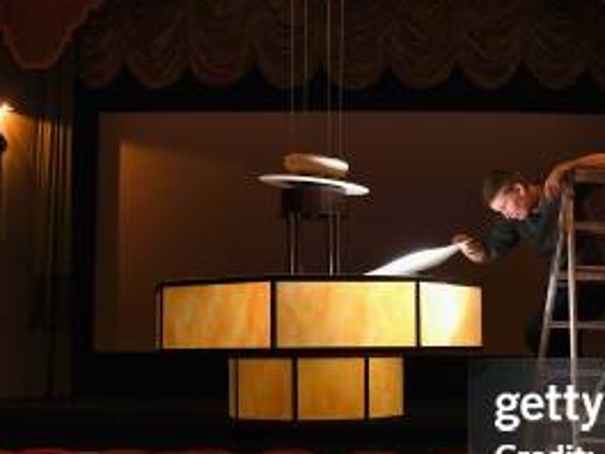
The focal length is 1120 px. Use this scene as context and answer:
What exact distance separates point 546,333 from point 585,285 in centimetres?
136

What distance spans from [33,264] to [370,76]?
13.0 feet

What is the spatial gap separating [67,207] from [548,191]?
23.9 feet

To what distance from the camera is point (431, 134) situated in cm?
1181

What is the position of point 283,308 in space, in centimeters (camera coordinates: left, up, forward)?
(8, -35, 480)

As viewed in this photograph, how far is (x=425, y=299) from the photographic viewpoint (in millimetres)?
4917

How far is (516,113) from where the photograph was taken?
11.8 meters

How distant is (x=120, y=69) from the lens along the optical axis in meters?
11.6

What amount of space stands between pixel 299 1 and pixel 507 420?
483cm

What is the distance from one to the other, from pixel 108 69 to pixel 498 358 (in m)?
4.98

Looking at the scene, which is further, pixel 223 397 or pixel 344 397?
pixel 223 397

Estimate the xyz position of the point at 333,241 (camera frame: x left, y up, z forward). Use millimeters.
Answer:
(-160, -78, 5757)

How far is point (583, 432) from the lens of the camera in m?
5.00

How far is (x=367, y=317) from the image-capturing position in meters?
4.79

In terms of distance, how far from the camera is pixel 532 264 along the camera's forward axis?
38.3 feet

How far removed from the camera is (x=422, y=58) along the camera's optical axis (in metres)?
10.7

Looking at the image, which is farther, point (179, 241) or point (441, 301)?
point (179, 241)

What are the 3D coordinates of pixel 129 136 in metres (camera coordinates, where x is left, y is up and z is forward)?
(1.86, 0.97, 12.18)

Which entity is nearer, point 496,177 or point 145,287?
point 496,177

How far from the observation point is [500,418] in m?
8.10

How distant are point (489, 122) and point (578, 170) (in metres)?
6.89
